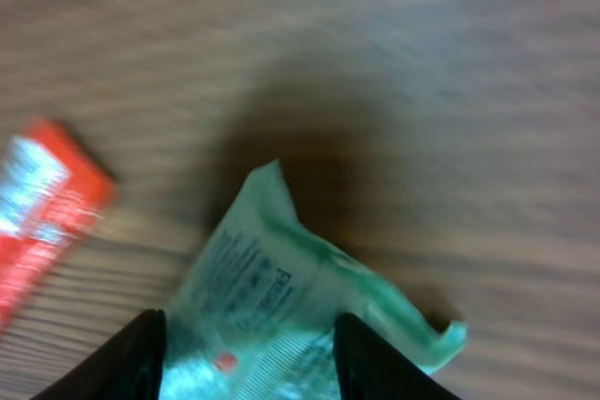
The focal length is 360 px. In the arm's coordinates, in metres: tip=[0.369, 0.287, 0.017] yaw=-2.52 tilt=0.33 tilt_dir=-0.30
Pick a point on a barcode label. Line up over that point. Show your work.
Barcode label: pixel (36, 171)
Where the gripper would land: (253, 329)
Error right in the image: about -0.080 m
Error up in the image: about 0.038 m
Image right, in the arm's axes = (cos(yaw), sin(yaw)) = (cos(-2.52), sin(-2.52)) = (-0.813, -0.582)
Image up, in the arm's axes = (-sin(yaw), cos(yaw)) = (0.582, -0.813)
Move = error right * image right + error up * image up = -0.080 * (-0.813, -0.582) + 0.038 * (0.582, -0.813) = (0.087, 0.016) m
Target = tip + move = (0.369, 0.287) + (0.087, 0.016) = (0.456, 0.303) m
Length of the move = sqrt(0.087^2 + 0.016^2) = 0.088 m
Lined up before the move (within 0.02 m)? 0.088 >= 0.02, so no
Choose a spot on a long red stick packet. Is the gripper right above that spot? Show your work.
Long red stick packet: pixel (48, 198)
Where the gripper would land: (253, 329)
Error right in the image: about -0.075 m
Error up in the image: about 0.029 m
Image right, in the arm's axes = (cos(yaw), sin(yaw)) = (cos(-2.52), sin(-2.52)) = (-0.813, -0.582)
Image up, in the arm's axes = (-sin(yaw), cos(yaw)) = (0.582, -0.813)
Move = error right * image right + error up * image up = -0.075 * (-0.813, -0.582) + 0.029 * (0.582, -0.813) = (0.078, 0.020) m
Target = tip + move = (0.369, 0.287) + (0.078, 0.020) = (0.447, 0.307) m
Length of the move = sqrt(0.078^2 + 0.020^2) = 0.081 m
Lined up (within 0.02 m)? 0.081 >= 0.02, so no
